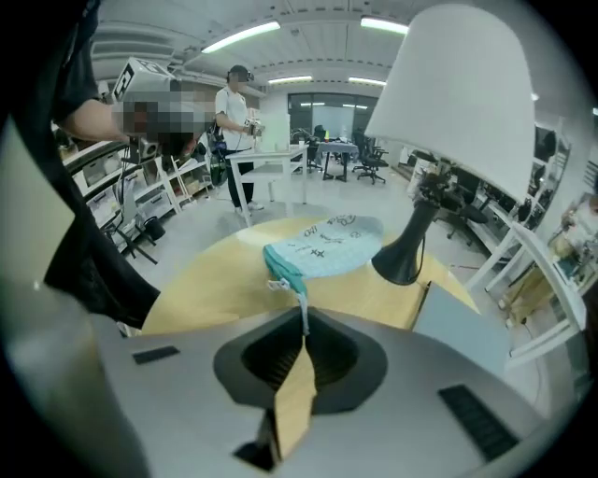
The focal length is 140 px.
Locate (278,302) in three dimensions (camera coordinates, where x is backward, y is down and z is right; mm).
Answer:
(-218, 109, -41)

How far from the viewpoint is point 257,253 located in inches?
11.40

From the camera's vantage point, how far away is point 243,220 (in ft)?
5.545

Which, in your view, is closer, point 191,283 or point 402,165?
point 191,283

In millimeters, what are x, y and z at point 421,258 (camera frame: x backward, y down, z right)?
(-222, 41, 226)

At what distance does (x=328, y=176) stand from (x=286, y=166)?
6.925ft

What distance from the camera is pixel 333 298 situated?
21.9 cm

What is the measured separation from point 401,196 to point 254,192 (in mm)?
2745

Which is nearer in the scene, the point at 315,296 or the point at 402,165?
the point at 315,296

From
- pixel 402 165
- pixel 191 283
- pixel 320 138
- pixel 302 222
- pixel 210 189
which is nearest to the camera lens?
pixel 191 283

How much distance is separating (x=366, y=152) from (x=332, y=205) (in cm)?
182.1

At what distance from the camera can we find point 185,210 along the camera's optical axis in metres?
1.897

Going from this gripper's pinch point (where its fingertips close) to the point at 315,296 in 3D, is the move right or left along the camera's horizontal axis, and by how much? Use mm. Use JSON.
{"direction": "right", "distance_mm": 26}

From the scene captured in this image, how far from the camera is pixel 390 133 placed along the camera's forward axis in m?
0.114

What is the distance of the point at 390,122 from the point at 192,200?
2.767 m

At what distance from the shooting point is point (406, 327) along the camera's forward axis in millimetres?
168

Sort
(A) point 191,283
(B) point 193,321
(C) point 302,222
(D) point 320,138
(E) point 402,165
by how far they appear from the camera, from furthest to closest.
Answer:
(E) point 402,165
(D) point 320,138
(C) point 302,222
(A) point 191,283
(B) point 193,321

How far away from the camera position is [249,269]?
26.0cm

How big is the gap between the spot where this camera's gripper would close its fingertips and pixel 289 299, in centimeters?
13.0

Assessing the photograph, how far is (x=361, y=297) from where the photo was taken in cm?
21.6

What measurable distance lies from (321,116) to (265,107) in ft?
7.317

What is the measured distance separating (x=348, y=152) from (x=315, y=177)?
893 millimetres

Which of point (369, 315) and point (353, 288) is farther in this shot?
point (353, 288)

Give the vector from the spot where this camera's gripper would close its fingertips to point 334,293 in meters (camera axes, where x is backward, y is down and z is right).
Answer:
(-0.118, 0.043, 0.059)

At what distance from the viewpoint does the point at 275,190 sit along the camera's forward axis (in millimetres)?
2332

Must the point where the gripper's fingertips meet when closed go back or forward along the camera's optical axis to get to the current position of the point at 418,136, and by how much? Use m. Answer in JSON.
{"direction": "back", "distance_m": 0.020}

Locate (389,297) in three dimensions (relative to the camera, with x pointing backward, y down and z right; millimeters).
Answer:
(-211, 105, 147)
